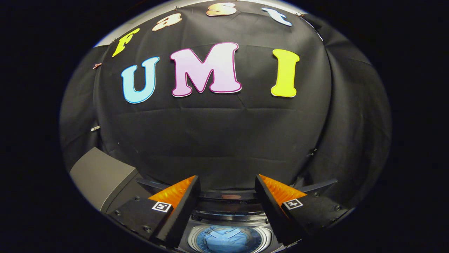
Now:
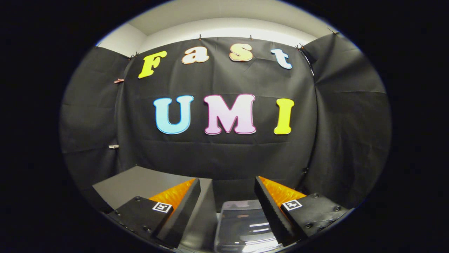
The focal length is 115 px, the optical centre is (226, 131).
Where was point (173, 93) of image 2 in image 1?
[139, 59]
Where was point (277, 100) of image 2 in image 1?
[275, 51]
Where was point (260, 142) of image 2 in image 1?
[249, 106]
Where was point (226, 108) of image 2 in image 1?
[197, 61]
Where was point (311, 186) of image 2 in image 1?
[318, 173]
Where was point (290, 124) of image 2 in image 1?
[294, 85]
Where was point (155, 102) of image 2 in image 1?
[122, 73]
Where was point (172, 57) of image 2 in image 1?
[144, 30]
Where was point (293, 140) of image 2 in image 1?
[299, 108]
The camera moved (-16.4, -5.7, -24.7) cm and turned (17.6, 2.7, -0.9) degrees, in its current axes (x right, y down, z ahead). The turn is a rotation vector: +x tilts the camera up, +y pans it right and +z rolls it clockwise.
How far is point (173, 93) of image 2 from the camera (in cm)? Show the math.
Same point in image 1: (139, 59)
Lens distortion: too large to triangulate
Depth ~ 81.0 cm
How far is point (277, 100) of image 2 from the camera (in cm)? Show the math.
Same point in image 1: (275, 51)
Lens distortion: too large to triangulate
Depth ~ 81.8 cm
